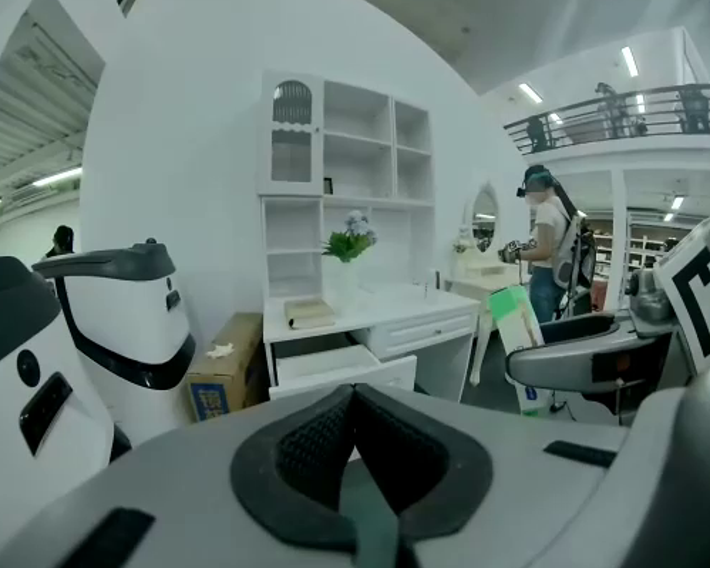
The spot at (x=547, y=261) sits 46.1 inches from the camera.
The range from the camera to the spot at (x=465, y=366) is 43.2 inches.
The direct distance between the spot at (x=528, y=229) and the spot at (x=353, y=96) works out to 96.2 inches.
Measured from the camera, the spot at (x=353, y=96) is 38.3 inches away.
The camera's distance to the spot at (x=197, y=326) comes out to 41.1 inches.
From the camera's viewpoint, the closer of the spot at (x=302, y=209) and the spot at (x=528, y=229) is the spot at (x=302, y=209).
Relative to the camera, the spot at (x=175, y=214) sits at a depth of 35.7 inches.
